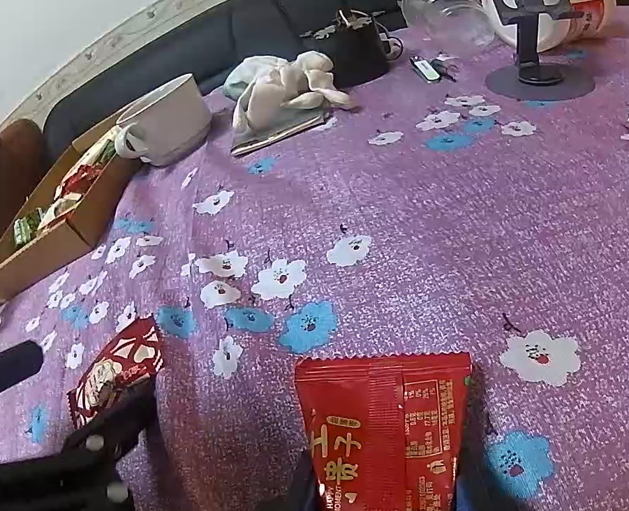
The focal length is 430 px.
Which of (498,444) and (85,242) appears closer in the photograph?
(498,444)

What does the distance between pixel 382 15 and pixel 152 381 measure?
1.254 metres

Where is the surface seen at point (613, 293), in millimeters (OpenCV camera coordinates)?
(108, 9, 128)

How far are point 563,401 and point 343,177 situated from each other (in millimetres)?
171

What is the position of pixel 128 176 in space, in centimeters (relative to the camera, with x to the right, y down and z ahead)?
(-18.5, -8.5, 39.8)

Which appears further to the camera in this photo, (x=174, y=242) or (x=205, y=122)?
(x=205, y=122)

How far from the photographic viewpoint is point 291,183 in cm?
26.0

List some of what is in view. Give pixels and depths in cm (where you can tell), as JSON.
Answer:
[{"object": "dark phone stand", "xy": [533, 18], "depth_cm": 24.1}, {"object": "red snack packet", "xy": [381, 465], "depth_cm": 9.6}, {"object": "overturned clear cup", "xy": [443, 7]}, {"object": "counter", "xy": [616, 234], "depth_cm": 14.7}, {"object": "dark sofa", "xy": [260, 25], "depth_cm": 117.7}]

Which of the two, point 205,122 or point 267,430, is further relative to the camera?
point 205,122

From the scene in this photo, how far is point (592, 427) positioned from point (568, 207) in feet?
0.342

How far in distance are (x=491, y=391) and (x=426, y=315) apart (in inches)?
1.56

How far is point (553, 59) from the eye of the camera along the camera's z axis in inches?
11.33

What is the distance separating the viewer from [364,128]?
0.287 metres

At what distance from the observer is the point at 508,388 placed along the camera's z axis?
4.72 inches

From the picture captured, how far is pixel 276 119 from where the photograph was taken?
332mm

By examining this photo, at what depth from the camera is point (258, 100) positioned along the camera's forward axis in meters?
0.320

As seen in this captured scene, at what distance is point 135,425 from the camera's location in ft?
0.487

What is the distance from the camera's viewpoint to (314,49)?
0.355m
